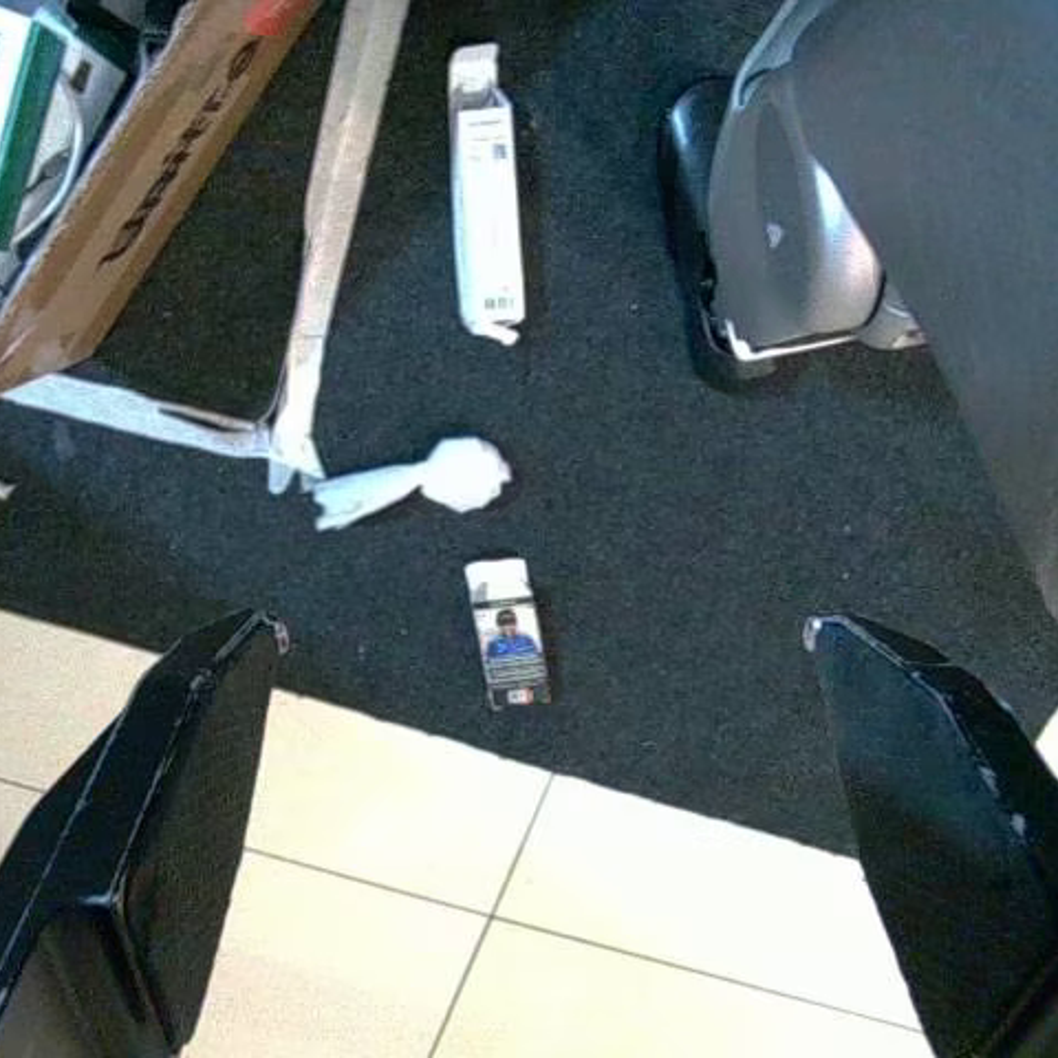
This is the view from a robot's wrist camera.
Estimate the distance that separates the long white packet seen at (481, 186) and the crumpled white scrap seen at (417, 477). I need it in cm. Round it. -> Best guess: 20 cm.
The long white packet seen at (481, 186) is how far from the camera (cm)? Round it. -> About 54 cm from the camera.
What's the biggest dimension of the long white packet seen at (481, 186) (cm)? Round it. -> 17 cm end to end.
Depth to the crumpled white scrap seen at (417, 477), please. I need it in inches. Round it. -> Somewhere near 24 in.
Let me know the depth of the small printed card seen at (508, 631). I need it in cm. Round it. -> The depth is 67 cm.
